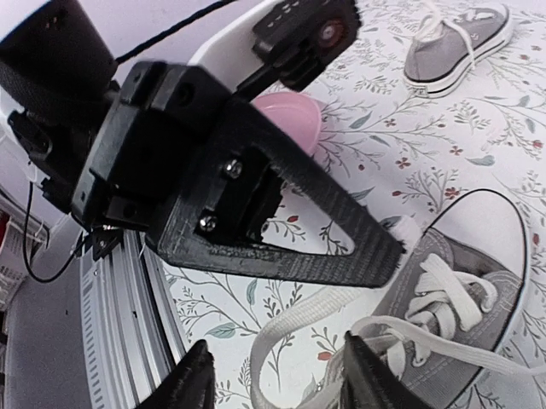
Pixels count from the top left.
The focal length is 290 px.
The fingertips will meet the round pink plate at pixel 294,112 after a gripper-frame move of 3 cm to the right, 4 cm up and 31 cm forward.
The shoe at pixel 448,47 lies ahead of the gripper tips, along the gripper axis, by 23 cm.
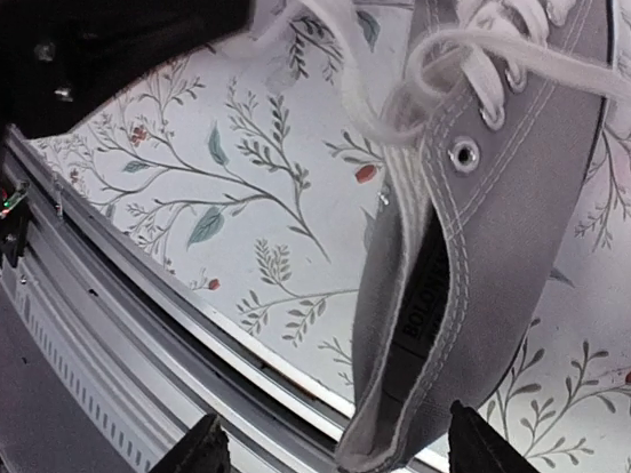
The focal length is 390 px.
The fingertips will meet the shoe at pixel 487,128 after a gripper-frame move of 4 cm to the right, 7 cm up and 4 cm forward.
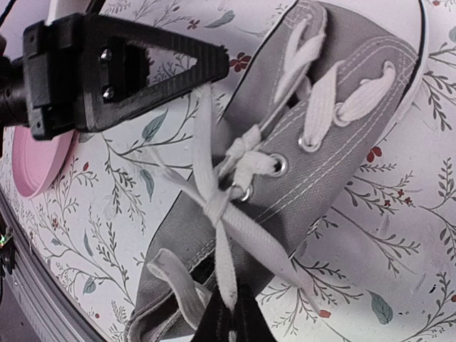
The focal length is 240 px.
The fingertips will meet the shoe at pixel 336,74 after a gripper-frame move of 4 cm to the right, 9 cm up and 3 cm forward.
